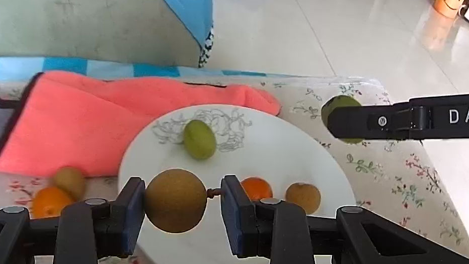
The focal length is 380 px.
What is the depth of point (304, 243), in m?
0.077
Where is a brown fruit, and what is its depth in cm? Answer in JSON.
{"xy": [175, 200], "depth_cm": 13.5}
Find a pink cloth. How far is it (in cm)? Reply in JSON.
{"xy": [78, 120], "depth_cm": 31.9}
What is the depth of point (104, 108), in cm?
33.7
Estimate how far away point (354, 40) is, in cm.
137.9
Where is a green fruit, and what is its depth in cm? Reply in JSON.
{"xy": [198, 137], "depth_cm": 32.3}
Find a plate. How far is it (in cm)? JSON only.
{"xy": [256, 143], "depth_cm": 35.8}
